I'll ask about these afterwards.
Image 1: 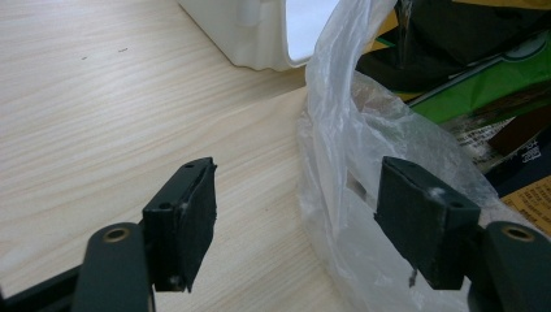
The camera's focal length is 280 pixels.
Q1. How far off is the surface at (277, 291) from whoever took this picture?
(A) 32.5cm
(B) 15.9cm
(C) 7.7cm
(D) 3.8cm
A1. B

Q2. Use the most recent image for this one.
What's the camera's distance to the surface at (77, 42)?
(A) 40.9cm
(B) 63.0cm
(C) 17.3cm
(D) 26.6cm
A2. D

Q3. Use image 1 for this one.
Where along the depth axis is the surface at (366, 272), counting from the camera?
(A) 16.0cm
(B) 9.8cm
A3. A

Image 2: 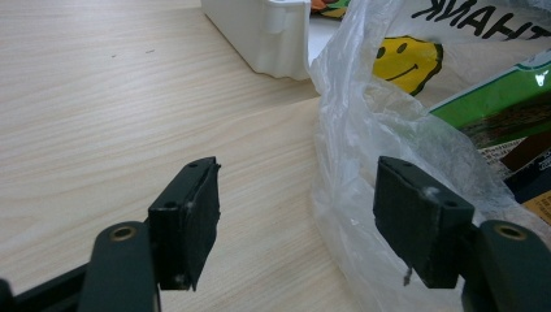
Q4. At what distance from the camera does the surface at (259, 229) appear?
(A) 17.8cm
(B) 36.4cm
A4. A

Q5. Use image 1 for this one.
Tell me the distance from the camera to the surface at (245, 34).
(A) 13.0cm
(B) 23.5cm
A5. B

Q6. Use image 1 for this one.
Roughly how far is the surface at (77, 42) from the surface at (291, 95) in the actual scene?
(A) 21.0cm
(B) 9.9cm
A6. A

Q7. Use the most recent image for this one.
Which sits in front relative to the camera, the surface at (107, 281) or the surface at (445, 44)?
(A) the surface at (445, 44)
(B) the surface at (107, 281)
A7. B

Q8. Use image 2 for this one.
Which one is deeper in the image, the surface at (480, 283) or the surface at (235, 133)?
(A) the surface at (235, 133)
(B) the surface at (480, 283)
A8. A

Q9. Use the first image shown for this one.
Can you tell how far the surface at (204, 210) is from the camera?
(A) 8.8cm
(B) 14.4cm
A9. A

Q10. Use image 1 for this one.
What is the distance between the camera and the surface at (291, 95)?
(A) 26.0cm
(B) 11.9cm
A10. A

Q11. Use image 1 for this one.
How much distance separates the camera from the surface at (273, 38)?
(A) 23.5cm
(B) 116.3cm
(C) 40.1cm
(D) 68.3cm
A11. A

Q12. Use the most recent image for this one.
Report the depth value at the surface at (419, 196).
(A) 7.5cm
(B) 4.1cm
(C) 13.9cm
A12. A

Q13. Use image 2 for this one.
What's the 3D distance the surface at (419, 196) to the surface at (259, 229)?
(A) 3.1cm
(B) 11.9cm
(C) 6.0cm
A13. B

